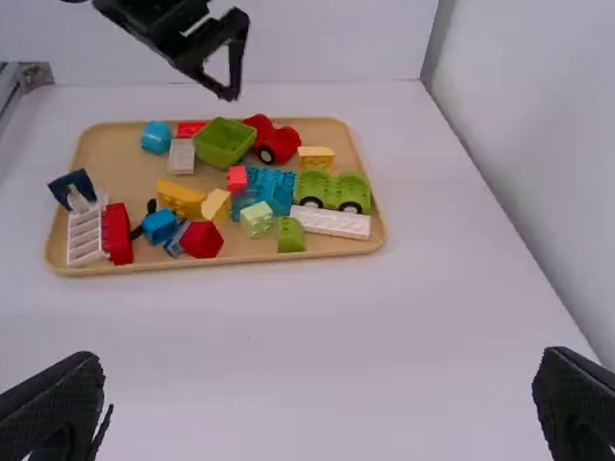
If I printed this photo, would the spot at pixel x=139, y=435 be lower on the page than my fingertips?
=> Yes
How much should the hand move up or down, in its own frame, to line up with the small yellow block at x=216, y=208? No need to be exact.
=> Down 6 in
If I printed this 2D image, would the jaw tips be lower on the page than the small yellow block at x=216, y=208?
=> Yes
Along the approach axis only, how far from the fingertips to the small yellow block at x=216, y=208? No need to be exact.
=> 15 in
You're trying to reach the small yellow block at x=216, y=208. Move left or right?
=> Left
